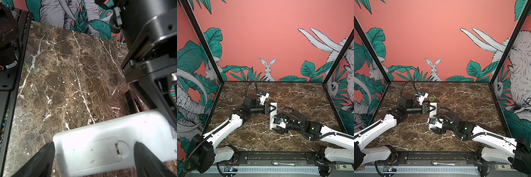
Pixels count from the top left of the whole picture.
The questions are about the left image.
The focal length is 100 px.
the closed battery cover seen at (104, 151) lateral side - Right.
